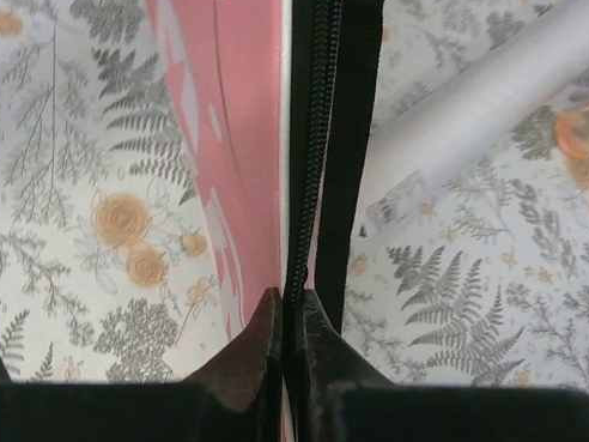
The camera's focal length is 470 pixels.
From this vantage point, how far off is the smooth rigid white tube at 504,92?
37.5 cm
Could you check which is nearer to the camera, the spot at pixel 511,147 or the spot at pixel 371,140?
the spot at pixel 371,140
In terms of distance from the camera, by what margin does the spot at pixel 445,261 exceed the spot at pixel 143,277?
5.6 cm
How much distance separates the camera from the spot at pixel 66,271?
34.0 cm
How far away from the viewer does the spot at pixel 299,203 sit?
12.9 cm
Camera distance of the spot at pixel 91,328?
33.7 cm
Judging from the image, how far is the smooth rigid white tube at 504,92 from the spot at pixel 143,277?
31.7 cm
How far from the spot at pixel 371,140 is the spot at pixel 91,328?
24.9 cm
